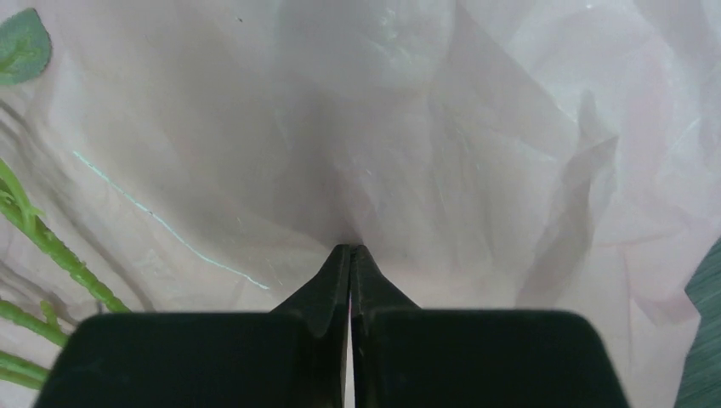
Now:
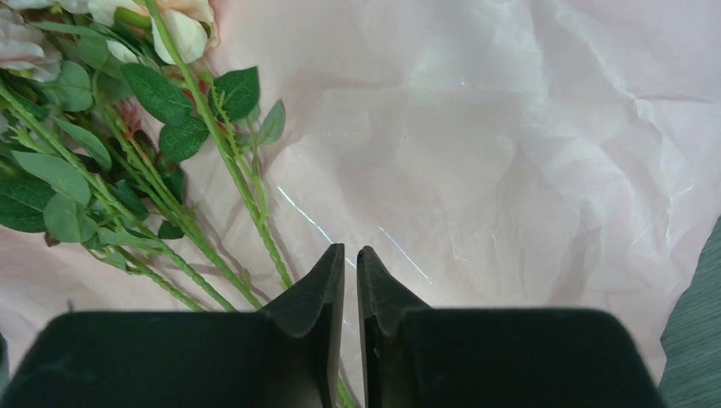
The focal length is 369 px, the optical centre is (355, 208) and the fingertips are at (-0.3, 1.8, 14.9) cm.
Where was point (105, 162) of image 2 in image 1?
out of view
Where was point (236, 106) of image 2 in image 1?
out of view
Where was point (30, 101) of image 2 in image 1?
out of view
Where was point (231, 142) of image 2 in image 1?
out of view
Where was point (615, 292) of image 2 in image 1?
[633, 242]
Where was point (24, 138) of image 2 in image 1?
out of view
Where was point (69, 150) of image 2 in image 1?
out of view
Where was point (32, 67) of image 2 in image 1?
out of view
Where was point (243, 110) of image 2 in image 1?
out of view
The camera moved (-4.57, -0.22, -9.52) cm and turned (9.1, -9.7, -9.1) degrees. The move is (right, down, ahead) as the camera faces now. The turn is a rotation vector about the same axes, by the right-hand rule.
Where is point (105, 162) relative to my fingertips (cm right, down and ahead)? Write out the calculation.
Same point in image 1: out of view, so can't triangulate
Estimated depth: about 25.1 cm
Right of the camera: about -17.2 cm
Down from the camera: about -3.2 cm
Offset = (right, down, depth) - fingertips = (-17.2, -3.2, 25.1) - (-0.3, 1.8, 14.9) = (-16.9, -5.0, 10.2) cm
Would closing now pinch that exact spot? no
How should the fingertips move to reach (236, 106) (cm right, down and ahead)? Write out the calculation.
Same point in image 1: out of view, so can't triangulate
Estimated depth: about 23.8 cm
Right of the camera = (x - centre x) * depth / focal length = (236 - 355) * 23.8 / 369 = -7.7 cm
Down from the camera = (y - centre y) * depth / focal length = (106 - 208) * 23.8 / 369 = -6.6 cm
Offset = (right, down, depth) - fingertips = (-7.7, -6.6, 23.8) - (-0.3, 1.8, 14.9) = (-7.4, -8.4, 8.9) cm
Would closing now pinch that exact spot? no
